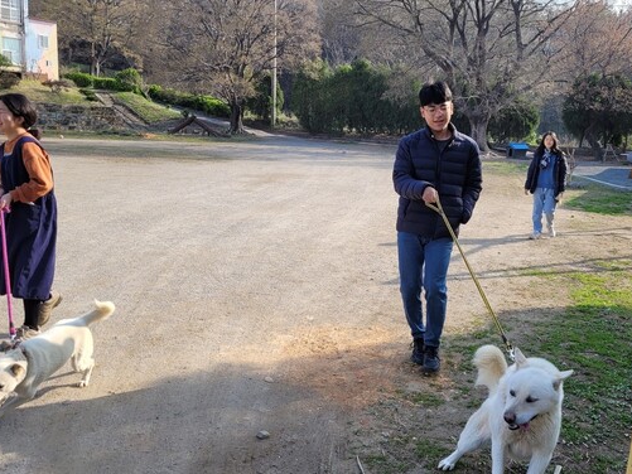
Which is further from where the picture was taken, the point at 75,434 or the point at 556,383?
the point at 75,434

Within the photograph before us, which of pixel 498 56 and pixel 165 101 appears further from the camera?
pixel 165 101

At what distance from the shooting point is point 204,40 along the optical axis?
33354 millimetres

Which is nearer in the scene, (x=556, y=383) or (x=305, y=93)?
(x=556, y=383)

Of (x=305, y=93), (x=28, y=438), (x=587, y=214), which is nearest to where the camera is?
(x=28, y=438)

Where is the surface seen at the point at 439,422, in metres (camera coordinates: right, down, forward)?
(0.77, 1.16, 3.69)

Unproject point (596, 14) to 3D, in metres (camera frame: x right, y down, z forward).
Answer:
(13.50, -10.73, 28.44)

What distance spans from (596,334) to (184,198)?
8.67 metres

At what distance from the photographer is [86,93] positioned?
37.0m

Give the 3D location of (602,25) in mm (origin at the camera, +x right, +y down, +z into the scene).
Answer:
(14042, -10358, 28935)

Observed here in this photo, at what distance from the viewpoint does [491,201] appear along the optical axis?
561 inches

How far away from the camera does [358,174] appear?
1856 centimetres

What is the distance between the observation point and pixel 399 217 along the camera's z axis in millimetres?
4483

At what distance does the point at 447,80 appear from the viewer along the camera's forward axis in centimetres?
3047

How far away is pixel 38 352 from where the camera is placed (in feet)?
12.3

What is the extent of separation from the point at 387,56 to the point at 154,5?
69.4ft

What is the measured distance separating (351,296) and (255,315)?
1.19m

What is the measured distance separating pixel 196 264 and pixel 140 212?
361cm

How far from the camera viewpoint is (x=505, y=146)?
3355 cm

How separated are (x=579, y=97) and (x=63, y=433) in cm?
3126

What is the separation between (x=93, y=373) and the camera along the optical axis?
4249 mm

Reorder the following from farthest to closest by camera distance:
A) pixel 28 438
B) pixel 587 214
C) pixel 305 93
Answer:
1. pixel 305 93
2. pixel 587 214
3. pixel 28 438

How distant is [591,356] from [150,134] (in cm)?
2936
